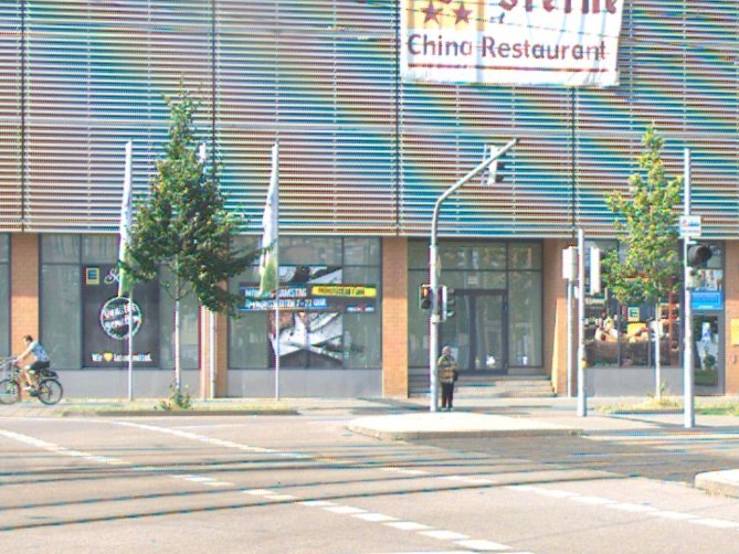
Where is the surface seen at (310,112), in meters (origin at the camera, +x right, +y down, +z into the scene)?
(-1.70, -4.64, 53.22)

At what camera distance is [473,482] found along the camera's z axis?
694 inches

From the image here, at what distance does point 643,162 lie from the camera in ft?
152

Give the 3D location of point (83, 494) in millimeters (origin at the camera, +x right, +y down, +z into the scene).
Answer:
(-2646, 1942, 16887)

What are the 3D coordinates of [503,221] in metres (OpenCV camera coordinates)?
(4.04, -1.61, 53.66)

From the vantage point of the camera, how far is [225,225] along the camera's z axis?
44162 millimetres

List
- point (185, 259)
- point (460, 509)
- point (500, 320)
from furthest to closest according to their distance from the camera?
1. point (500, 320)
2. point (185, 259)
3. point (460, 509)

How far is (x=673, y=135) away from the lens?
54.3 metres

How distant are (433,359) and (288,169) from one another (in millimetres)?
10022

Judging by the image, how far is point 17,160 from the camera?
5247cm

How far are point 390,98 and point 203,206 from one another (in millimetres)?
10357

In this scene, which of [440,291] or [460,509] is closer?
[460,509]

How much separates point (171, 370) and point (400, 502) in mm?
38198

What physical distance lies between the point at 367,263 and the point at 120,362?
7.75 metres

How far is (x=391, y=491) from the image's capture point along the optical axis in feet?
55.0

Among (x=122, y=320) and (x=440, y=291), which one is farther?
(x=122, y=320)

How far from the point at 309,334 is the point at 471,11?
1042 cm

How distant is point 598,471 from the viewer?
1905 centimetres

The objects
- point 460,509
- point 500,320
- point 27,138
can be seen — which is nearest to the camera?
point 460,509

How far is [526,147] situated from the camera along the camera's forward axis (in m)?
53.8

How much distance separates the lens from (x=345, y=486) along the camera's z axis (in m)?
17.6

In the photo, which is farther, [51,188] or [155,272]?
[51,188]

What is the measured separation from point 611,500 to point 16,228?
38621 mm
